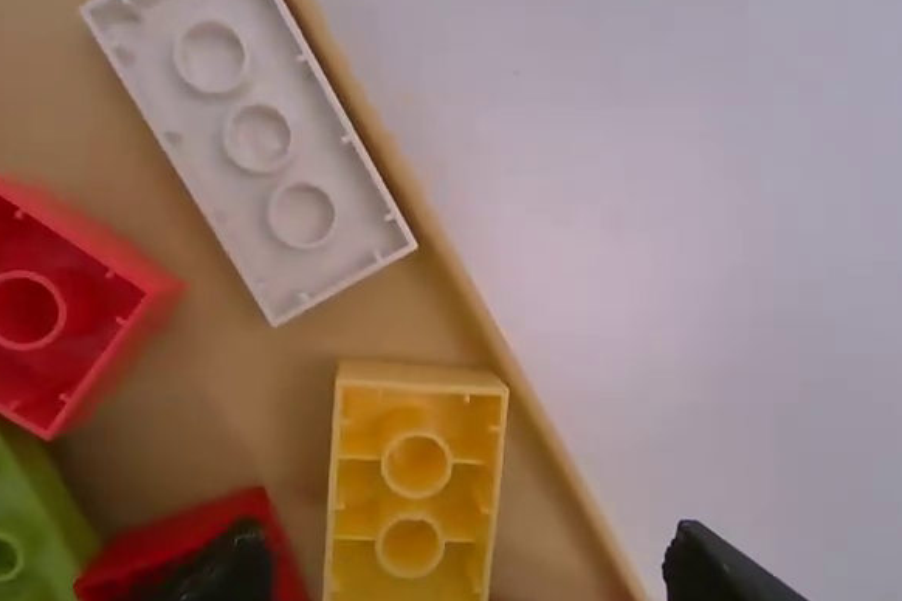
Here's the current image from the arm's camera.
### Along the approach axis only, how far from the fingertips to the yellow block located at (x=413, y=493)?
0.016 metres

